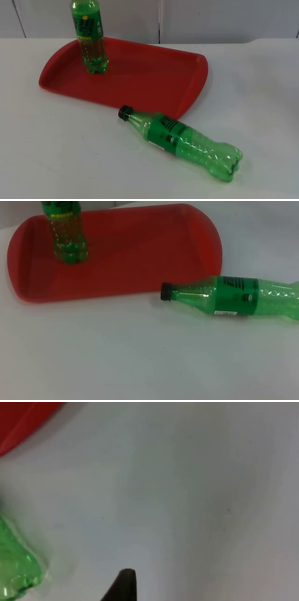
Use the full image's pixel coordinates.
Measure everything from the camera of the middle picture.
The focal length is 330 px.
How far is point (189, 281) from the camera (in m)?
0.58
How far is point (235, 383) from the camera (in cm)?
45.0
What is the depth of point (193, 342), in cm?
49.6
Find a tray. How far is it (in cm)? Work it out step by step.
Location: (144, 252)
Endpoints: (7, 262), (220, 242)
Apparent size = √((220 - 7)² + (262 - 242)²) = 214 px
Physical size ≈ 38.0 cm
Depth = focal length · physical size / apparent size = 330 · 38.0 / 214 = 58.6 cm
